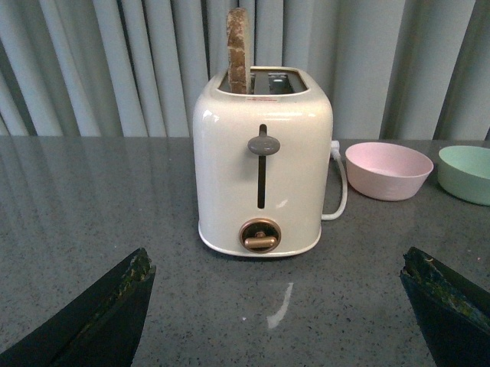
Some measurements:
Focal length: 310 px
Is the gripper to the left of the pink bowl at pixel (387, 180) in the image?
Yes
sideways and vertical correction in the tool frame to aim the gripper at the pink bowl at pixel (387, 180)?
17.4 centimeters right / 11.7 centimeters down
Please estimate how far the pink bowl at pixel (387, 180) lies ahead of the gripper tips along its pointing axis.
26.5 centimeters
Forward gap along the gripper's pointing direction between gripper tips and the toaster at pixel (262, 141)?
13.3 centimeters
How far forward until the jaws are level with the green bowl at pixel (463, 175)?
27.4 centimeters
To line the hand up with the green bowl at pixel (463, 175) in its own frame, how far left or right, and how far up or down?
27.9 centimeters right / 11.5 centimeters down
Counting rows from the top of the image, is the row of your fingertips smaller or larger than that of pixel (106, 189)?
Larger
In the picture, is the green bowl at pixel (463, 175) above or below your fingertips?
Above
